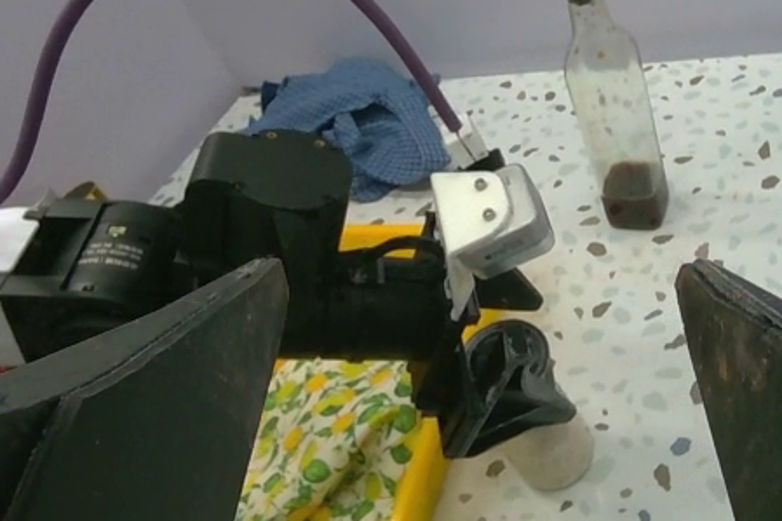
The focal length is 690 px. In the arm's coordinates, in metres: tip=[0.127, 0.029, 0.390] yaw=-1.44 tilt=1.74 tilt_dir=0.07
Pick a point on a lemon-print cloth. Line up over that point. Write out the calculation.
Lemon-print cloth: at (337, 433)
Spot straight below the gripper: below the image
Gap right in the image ≈ -0.230 m
Gap up in the image ≈ 0.176 m
Image right, in the arm's axes = (cos(yaw), sin(yaw)) = (cos(-1.44), sin(-1.44)) = (0.130, -0.991)
Image up, in the arm's axes = (-sin(yaw), cos(yaw)) = (0.991, 0.130)
Move = gap right × image right + gap up × image up = -0.230 × (0.130, -0.991) + 0.176 × (0.991, 0.130) = (0.145, 0.251) m
Goal = tip + move = (0.127, 0.029) + (0.145, 0.251) = (0.272, 0.280) m
Length of the move = √(0.145² + 0.251²) = 0.290 m
Lined up already (within 0.02 m)? 0.290 ≥ 0.02, so no
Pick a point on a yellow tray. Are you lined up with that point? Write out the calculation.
Yellow tray: at (422, 485)
Spot straight below the gripper: below the image
Gap right in the image ≈ -0.162 m
Gap up in the image ≈ 0.129 m
Image right, in the arm's axes = (cos(yaw), sin(yaw)) = (cos(-1.44), sin(-1.44)) = (0.130, -0.991)
Image up, in the arm's axes = (-sin(yaw), cos(yaw)) = (0.991, 0.130)
Move = gap right × image right + gap up × image up = -0.162 × (0.130, -0.991) + 0.129 × (0.991, 0.130) = (0.107, 0.177) m
Goal = tip + move = (0.127, 0.029) + (0.107, 0.177) = (0.234, 0.206) m
Length of the move = √(0.107² + 0.177²) = 0.207 m
Lined up (within 0.02 m)? 0.207 ≥ 0.02, so no
